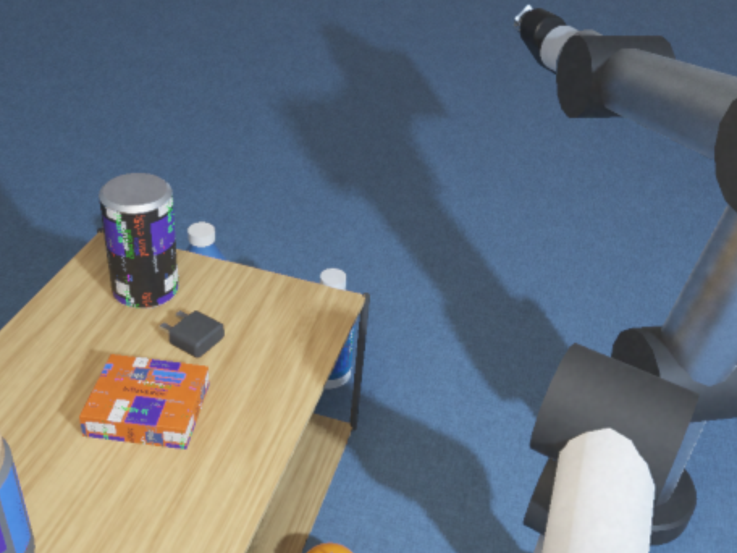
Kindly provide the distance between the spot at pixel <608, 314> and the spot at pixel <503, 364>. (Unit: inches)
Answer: 8.1
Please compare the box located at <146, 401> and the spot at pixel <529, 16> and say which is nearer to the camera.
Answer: box located at <146, 401>
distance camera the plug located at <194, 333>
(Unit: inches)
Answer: 30.6
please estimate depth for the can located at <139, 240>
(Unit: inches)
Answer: 30.5
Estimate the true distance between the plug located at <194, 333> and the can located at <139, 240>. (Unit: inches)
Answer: 4.0
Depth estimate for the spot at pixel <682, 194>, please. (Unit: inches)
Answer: 58.7
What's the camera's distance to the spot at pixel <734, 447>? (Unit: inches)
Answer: 40.2
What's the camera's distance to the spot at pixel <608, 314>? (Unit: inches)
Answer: 47.5
